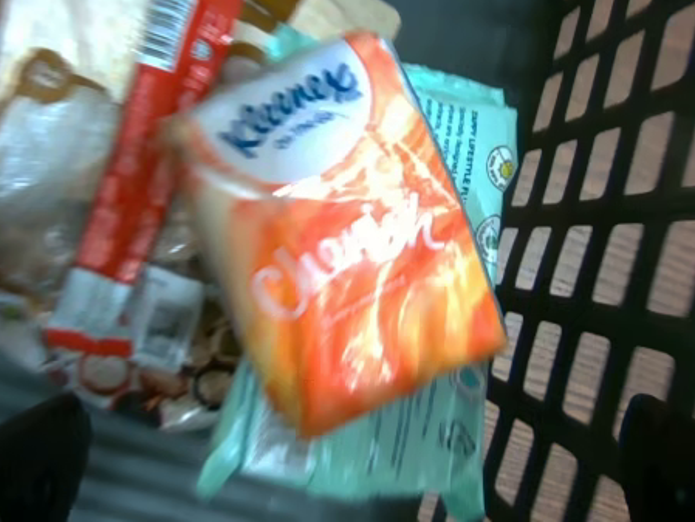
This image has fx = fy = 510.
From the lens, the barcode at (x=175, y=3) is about 196 mm away.
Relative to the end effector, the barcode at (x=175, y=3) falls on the left.
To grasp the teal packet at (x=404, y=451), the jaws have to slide right.
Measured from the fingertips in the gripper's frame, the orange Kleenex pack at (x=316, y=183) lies 5 mm left, 38 mm up and 26 mm forward.
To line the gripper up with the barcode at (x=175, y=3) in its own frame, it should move 67 mm left and 71 mm up.
